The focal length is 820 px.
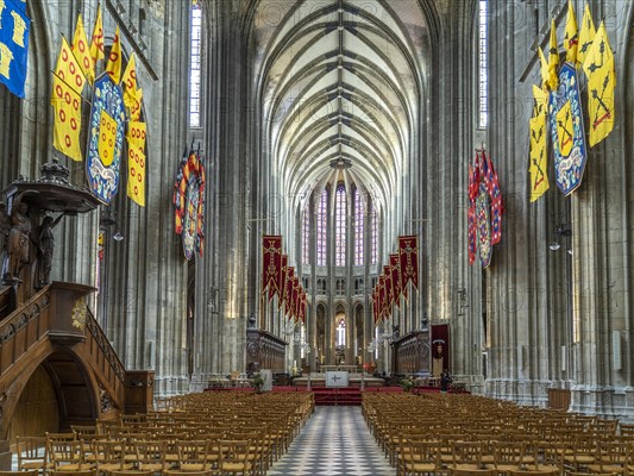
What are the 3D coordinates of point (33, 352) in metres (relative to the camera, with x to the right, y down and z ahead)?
(-4.75, 1.93, 13.89)

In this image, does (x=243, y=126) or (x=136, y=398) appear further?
(x=243, y=126)

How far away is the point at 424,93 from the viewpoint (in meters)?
54.9

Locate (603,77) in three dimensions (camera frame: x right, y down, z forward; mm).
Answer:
(6290, -3511, 17945)

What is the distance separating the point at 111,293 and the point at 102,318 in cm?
84

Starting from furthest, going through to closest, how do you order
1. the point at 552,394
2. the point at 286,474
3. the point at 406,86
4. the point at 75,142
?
the point at 406,86, the point at 552,394, the point at 75,142, the point at 286,474

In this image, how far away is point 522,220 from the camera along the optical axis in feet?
94.8

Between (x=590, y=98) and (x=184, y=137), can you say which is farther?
(x=184, y=137)

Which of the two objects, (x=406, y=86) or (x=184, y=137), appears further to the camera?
(x=406, y=86)

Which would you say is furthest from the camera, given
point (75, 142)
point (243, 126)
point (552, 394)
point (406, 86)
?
point (406, 86)

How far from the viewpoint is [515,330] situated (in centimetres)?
2920

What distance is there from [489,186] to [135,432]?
19473mm

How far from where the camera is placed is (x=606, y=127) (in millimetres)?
17897

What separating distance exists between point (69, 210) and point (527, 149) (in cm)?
1763

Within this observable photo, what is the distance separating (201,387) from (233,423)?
28911 millimetres

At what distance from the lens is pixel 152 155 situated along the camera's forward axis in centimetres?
2844

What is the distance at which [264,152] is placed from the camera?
62.3 meters

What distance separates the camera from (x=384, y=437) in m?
16.9

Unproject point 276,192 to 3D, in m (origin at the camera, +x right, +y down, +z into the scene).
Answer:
(-3.59, -4.06, 73.07)

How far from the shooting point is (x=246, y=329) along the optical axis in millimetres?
49233

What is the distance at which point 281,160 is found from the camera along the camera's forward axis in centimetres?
7713

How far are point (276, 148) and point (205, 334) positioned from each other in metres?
31.9

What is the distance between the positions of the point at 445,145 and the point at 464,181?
3.08 m
